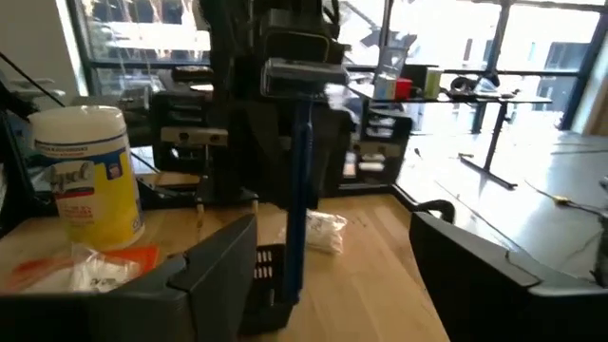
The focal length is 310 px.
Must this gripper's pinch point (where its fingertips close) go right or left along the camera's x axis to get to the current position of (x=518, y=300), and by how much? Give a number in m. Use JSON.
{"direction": "right", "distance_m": 0.030}

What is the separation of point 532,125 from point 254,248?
5.32m

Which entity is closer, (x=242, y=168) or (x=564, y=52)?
(x=242, y=168)

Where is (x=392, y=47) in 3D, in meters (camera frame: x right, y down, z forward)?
(0.943, -1.393, 3.485)

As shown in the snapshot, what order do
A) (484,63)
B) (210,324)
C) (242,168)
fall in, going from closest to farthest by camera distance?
(210,324)
(242,168)
(484,63)

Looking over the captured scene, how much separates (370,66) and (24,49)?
3.31m

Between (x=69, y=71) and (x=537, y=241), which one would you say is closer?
(x=537, y=241)

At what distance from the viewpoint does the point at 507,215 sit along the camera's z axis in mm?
2351

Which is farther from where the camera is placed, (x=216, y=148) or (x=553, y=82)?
(x=553, y=82)

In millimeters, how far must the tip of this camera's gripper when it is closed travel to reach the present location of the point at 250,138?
108

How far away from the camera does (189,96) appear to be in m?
0.20

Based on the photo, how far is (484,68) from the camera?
3803mm

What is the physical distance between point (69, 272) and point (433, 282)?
1.322 feet

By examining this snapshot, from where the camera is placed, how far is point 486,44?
3.70 meters

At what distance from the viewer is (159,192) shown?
1.973 ft

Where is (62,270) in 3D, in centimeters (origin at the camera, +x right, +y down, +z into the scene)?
(-28.0, 11.3, 34.2)

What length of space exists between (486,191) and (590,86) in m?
2.80

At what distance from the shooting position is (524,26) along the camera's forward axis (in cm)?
371.1

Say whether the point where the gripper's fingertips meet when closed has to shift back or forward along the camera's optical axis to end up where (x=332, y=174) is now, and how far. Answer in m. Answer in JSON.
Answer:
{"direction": "forward", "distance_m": 0.110}

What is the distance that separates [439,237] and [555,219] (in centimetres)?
287.5

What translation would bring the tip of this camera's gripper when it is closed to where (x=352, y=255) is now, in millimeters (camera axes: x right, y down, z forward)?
(59, 119, 389)

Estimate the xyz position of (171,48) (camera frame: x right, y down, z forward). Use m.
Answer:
(-1.390, -1.215, 3.050)

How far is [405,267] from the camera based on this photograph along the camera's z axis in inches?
18.65

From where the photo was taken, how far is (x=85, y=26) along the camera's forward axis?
2.84 metres

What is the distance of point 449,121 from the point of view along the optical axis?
3.82 meters

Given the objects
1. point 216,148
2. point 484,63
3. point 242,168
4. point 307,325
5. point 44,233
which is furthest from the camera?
point 484,63

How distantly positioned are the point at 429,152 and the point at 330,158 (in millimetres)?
3716
